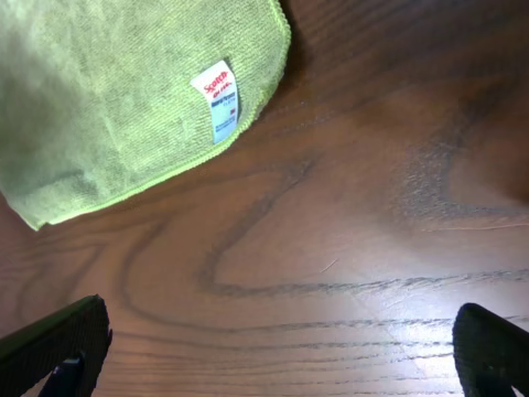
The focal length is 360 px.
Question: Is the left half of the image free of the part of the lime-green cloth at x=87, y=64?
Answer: No

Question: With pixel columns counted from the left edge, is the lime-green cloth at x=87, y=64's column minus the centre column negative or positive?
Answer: Negative

